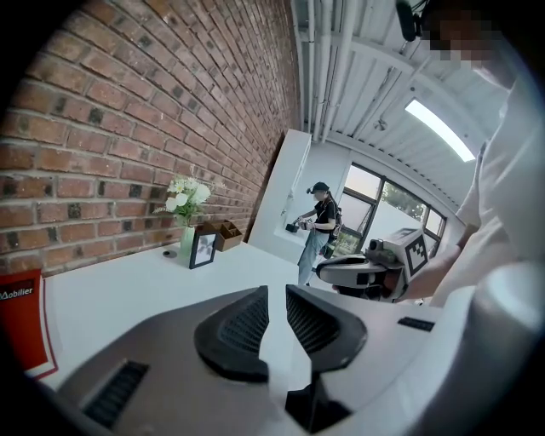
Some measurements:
**Please determine how far apart the spot at (300, 254) and the spot at (381, 130) are. Measure in millimetres. Return JSON.**
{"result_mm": 1850}

**Which is nearer to us in this shot, the spot at (366, 199) or the spot at (300, 254)? Return JSON.**
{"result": "spot at (300, 254)"}

**Of the spot at (184, 148) and the spot at (304, 202), which is a longer way from the camera? Return JSON.**
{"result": "spot at (304, 202)"}

**what depth is the spot at (381, 130) at
Measure in millimetres. Return JSON.**
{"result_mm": 1142}

**Depth of the spot at (389, 253) from the viewer? Measure in millimetres. Return JSON.**
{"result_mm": 169}

**Say the depth of the spot at (189, 195). Measure in millimetres. Return JSON.**
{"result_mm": 376}

